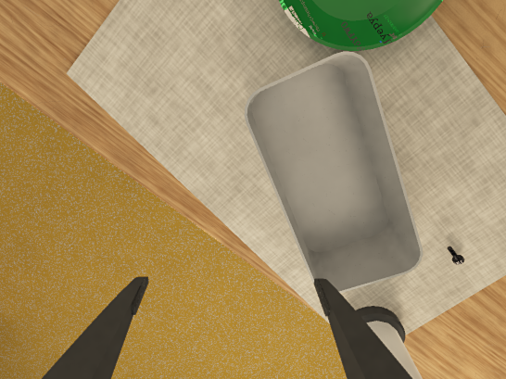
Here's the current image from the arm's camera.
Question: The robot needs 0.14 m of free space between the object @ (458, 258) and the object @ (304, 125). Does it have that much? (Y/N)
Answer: N

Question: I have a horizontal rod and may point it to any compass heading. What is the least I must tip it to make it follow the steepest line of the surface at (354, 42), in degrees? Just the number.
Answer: 34

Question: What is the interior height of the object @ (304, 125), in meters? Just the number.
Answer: 0.09

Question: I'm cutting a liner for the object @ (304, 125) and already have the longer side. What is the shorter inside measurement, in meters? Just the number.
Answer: 0.12

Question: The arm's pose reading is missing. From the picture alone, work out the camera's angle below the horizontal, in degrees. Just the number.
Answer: 72

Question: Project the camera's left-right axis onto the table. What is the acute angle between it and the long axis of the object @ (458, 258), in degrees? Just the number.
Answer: 49

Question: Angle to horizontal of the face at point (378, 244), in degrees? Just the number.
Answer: 90

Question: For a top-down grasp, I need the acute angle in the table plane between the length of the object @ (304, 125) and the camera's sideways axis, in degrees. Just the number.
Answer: 67

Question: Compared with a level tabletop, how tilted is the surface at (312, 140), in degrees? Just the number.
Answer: 0

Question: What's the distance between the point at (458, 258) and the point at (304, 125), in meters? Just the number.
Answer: 0.28

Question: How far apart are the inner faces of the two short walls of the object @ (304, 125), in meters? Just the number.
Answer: 0.24

